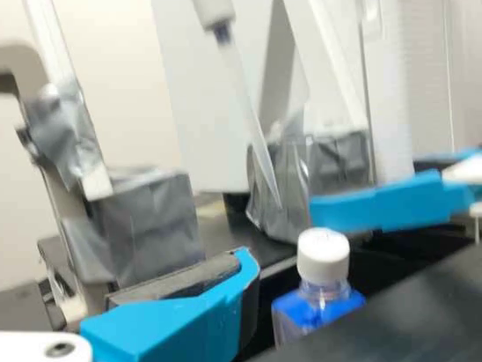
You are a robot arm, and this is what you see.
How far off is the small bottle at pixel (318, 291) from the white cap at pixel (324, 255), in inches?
My estimate is 1.4 inches.
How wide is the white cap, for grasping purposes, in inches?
Maybe 1.5 inches.
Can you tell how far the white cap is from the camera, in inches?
The white cap sits about 11.3 inches away.
